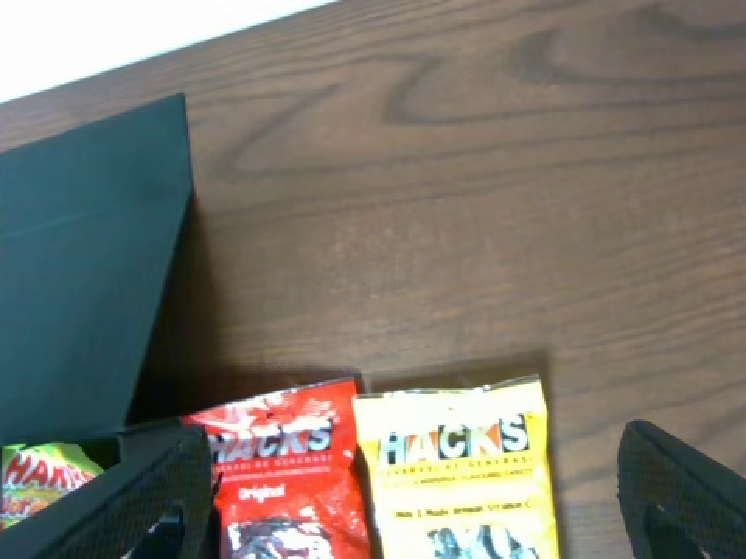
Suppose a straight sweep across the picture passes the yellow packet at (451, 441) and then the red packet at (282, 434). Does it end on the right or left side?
left
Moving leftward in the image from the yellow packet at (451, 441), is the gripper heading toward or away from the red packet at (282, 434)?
toward
